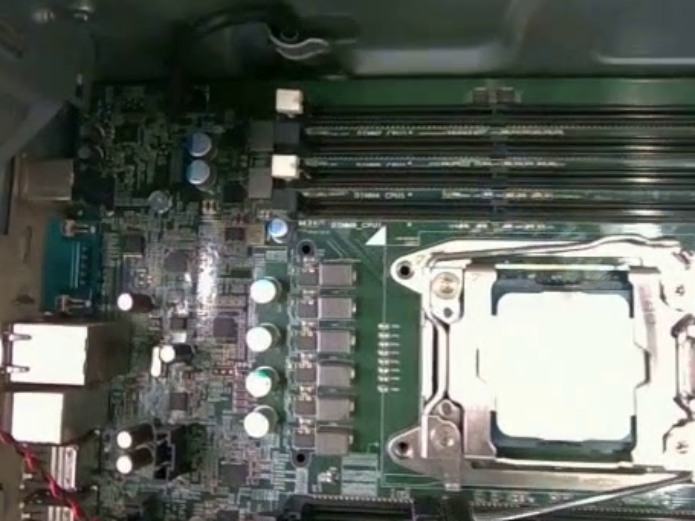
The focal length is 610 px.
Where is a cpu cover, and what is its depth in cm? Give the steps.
Position in the image: (448, 332)
Endpoints: (555, 242), (561, 490)
Span in the image = √((561 - 555)² + (490 - 242)²) = 248 px
Real span ≈ 7.6 cm
Distance = focal length × real span / span in the image = 610 × 7.6 / 248 = 18.7 cm
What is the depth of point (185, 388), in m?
0.190
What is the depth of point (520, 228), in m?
0.187
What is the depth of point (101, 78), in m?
0.199
